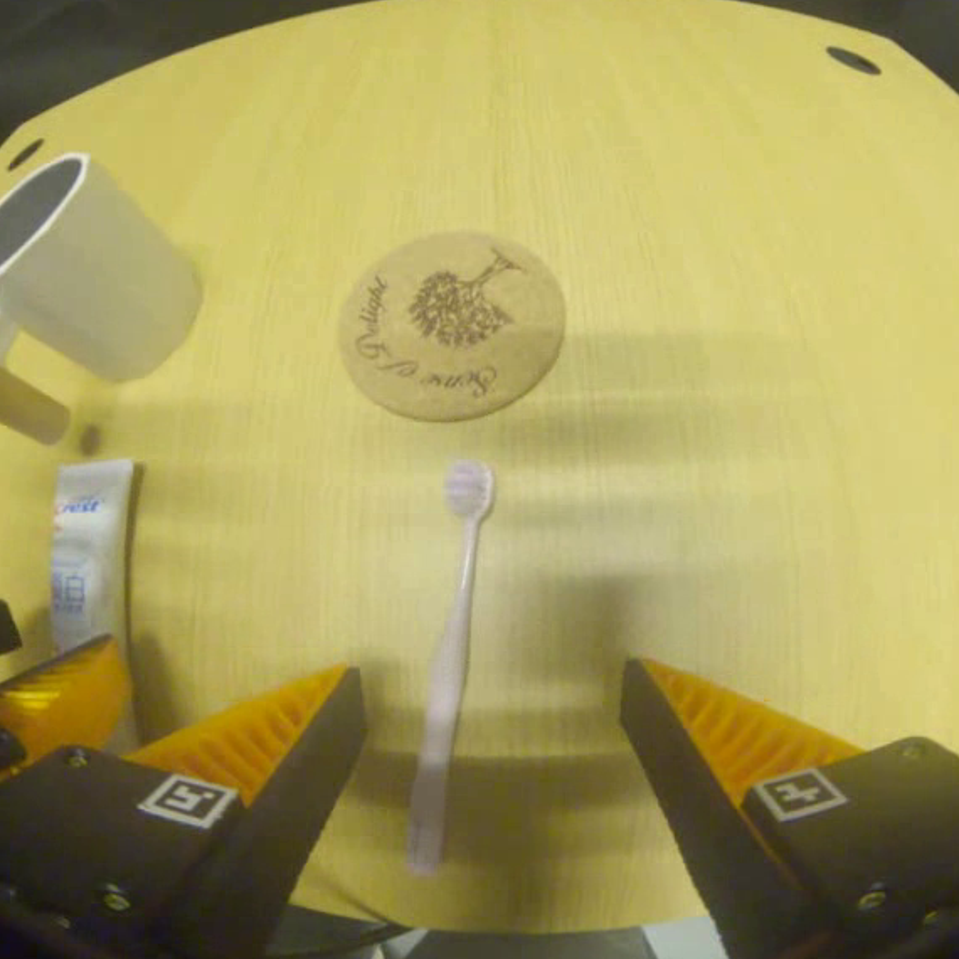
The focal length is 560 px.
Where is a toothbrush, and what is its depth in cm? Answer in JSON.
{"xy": [468, 488], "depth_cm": 19.5}
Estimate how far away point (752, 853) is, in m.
0.061
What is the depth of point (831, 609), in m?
0.169
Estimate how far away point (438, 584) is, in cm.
18.8
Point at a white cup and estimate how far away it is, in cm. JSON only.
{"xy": [79, 278], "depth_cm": 15.6}
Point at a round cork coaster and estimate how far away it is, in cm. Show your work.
Pixel: (453, 307)
Edge pixels: (340, 326), (564, 326)
Size in pixels = 564 - 340 = 224 px
Real size ≈ 9.3 cm
Depth = focal length × real size / size in pixels = 560 × 9.3 / 224 = 23.2 cm
